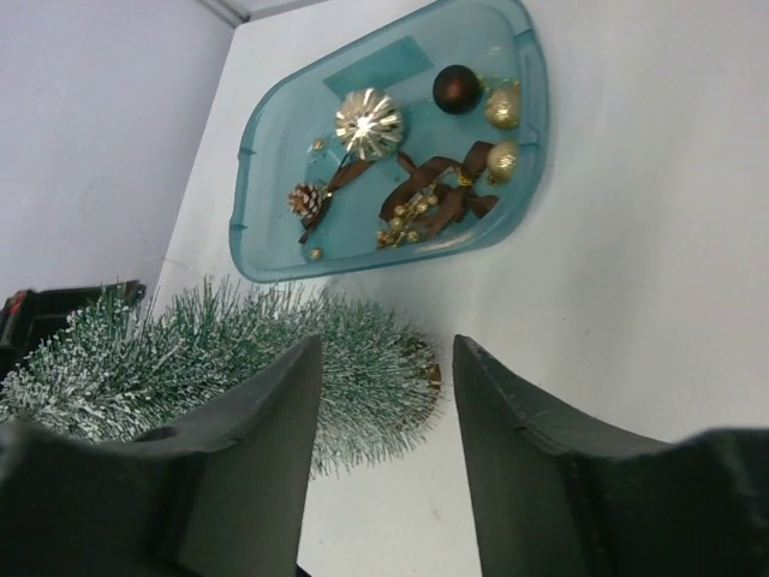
Query: Would telling the robot to swing its gripper leftward in the camera frame send it toward it or away from it, with respect to the dark ball? Answer in JSON.
Result: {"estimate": "away from it"}
Query: A vertical line starts at the photo's centre and slides sideways. To reach a side edge without ever crossing the gold ornament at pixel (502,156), which way should it slide, left or right? Answer in JSON.
Result: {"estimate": "left"}
Query: Would packing the gold ornament away shrink the tally of items left of the gripper in the camera's view? Answer in JSON.
Result: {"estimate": "no"}
